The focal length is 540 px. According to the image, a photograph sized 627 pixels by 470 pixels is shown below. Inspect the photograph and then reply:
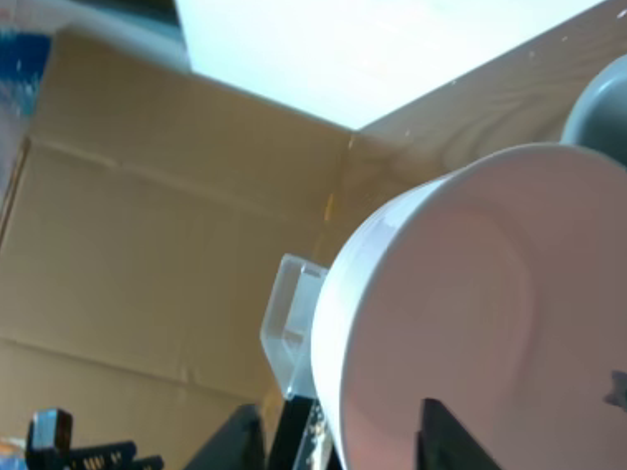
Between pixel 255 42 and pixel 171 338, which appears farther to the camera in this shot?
pixel 171 338

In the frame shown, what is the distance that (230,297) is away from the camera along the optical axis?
1102mm

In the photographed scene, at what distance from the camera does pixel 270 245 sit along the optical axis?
1.11 meters

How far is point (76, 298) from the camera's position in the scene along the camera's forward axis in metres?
1.04

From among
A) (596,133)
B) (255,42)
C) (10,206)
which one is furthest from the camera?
(10,206)

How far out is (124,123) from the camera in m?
1.04

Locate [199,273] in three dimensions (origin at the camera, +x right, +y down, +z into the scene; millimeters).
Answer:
(-229, 79, 1087)

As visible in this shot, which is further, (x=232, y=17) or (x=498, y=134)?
(x=232, y=17)

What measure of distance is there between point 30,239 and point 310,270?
58.0 centimetres

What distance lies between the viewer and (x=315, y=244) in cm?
112.8

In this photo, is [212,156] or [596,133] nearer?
[596,133]

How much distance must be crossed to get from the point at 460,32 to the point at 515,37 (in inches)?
2.12

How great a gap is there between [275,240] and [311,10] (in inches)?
22.73

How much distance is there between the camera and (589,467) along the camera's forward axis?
160 millimetres

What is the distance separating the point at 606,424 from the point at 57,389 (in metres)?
1.09

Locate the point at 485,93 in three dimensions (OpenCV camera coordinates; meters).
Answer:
(0.179, -0.147, 0.555)

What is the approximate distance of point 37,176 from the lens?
40.28 inches

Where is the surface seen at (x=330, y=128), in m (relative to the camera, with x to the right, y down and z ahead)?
(0.035, -0.220, 1.116)

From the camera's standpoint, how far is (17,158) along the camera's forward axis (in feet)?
3.35

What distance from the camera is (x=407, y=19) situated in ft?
1.78

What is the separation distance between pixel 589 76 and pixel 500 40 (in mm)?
159

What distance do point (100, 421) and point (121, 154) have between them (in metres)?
0.53

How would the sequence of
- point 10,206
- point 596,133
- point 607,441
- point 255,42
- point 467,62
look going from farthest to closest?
point 10,206
point 255,42
point 467,62
point 596,133
point 607,441
